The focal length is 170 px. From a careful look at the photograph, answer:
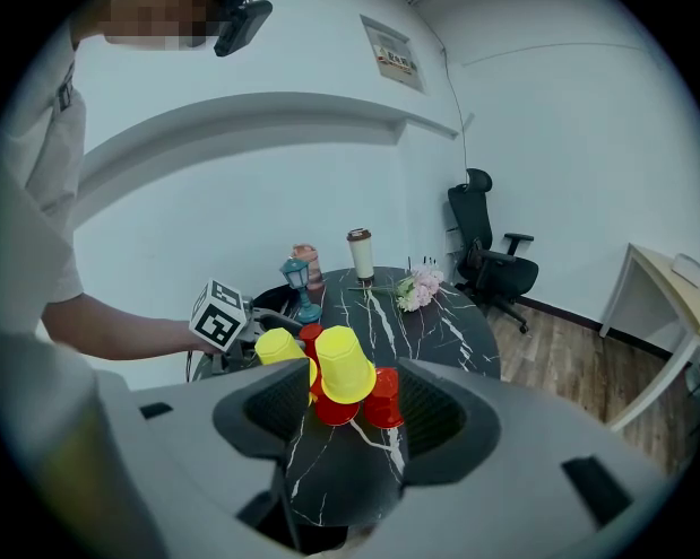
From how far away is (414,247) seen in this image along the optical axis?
1119 millimetres

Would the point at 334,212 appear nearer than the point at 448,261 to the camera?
Yes

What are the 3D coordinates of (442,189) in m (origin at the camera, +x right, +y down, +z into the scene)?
(0.686, -0.673, 1.083)

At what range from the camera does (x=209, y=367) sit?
355 millimetres

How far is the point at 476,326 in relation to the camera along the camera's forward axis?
12.82 inches

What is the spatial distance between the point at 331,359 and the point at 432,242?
123.3 centimetres

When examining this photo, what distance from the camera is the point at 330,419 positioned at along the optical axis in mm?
218

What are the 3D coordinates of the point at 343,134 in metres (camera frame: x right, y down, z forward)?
(-0.037, -0.733, 0.710)

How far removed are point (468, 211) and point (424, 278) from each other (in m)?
1.007

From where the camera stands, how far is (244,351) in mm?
249

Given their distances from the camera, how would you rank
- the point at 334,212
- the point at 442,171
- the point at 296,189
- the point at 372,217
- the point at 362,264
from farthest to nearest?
the point at 442,171, the point at 372,217, the point at 334,212, the point at 296,189, the point at 362,264

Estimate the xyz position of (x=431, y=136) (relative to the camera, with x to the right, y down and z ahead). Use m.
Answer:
(0.552, -0.984, 0.890)

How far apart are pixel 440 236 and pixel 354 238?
939 millimetres

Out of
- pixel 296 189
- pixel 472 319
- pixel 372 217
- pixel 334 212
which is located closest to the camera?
pixel 472 319

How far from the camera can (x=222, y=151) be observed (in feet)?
1.561

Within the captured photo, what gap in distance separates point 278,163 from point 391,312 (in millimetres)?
731

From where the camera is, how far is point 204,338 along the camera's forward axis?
19.4 centimetres

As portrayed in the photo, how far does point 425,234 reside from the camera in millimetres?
1106

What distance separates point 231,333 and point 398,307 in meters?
0.392

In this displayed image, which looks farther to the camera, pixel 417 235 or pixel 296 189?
pixel 417 235

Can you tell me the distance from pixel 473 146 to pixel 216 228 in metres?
1.780

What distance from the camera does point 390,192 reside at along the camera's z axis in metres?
0.962
